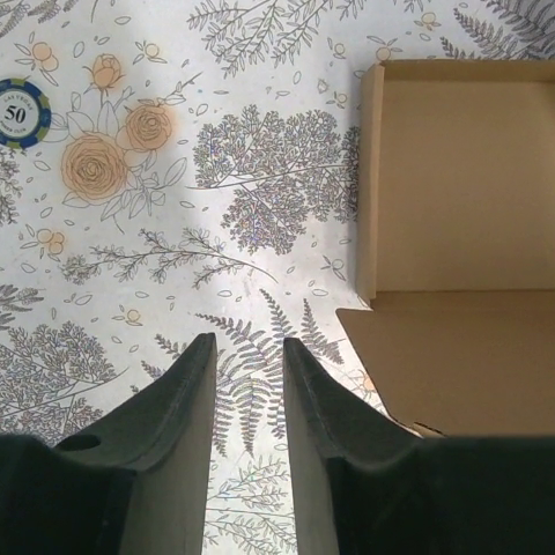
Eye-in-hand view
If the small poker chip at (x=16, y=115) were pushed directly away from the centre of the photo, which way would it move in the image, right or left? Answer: left
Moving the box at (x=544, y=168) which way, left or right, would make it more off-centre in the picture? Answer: right
